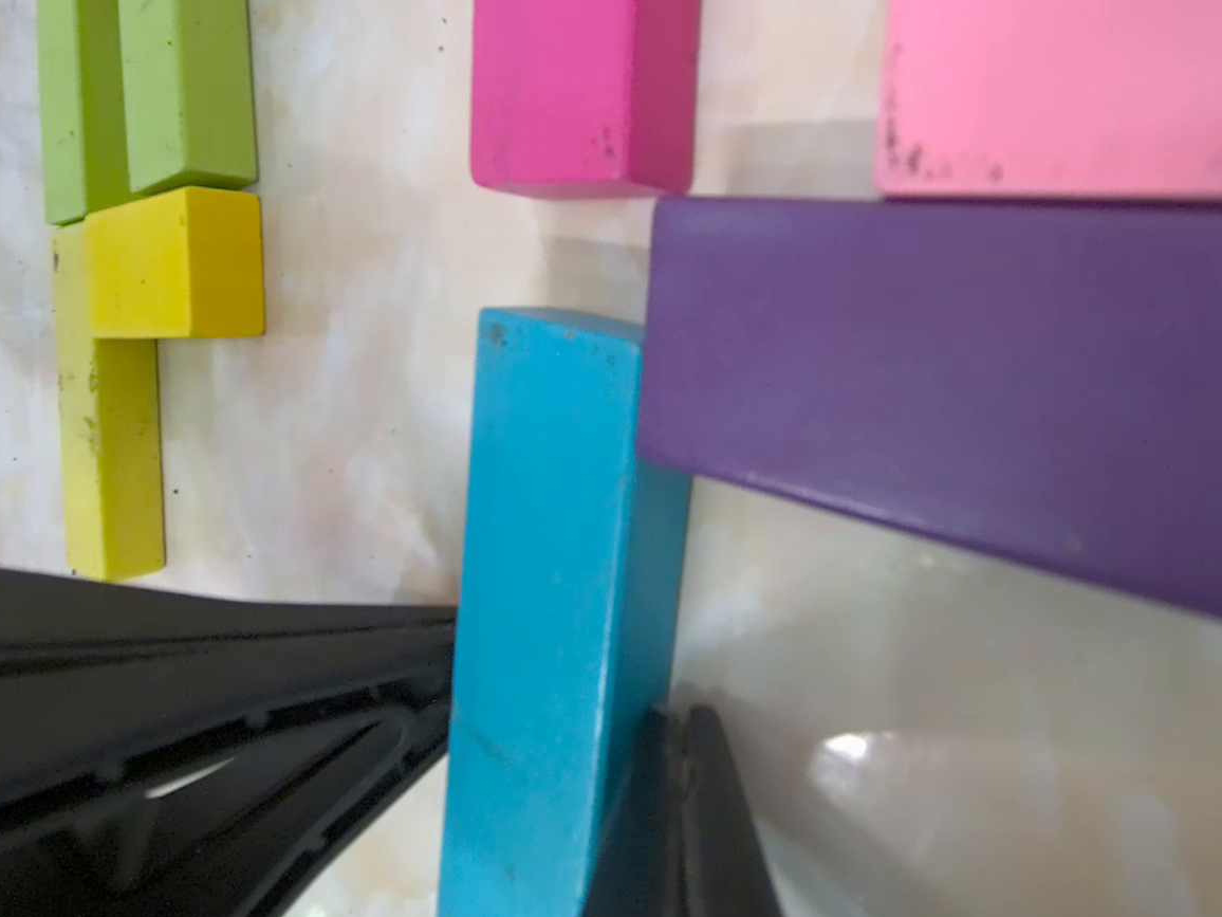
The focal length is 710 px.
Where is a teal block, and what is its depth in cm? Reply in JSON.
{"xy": [578, 519], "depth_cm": 8.7}
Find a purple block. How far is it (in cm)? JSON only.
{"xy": [1029, 383], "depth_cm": 6.1}
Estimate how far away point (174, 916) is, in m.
0.098
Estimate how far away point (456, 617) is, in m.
0.109
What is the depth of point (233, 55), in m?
0.157
